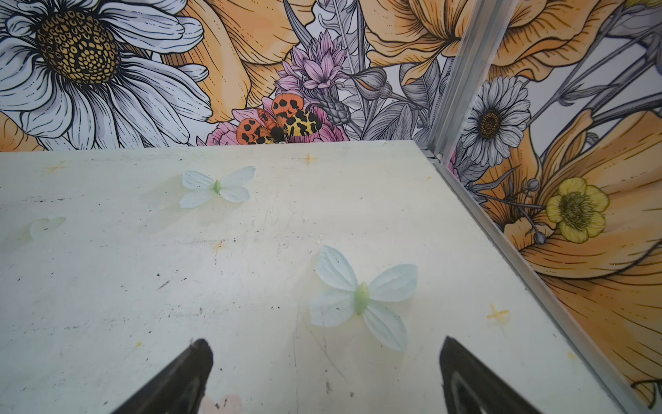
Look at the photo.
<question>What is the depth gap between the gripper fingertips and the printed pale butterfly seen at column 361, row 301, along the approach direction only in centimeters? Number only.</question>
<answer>9.7</answer>
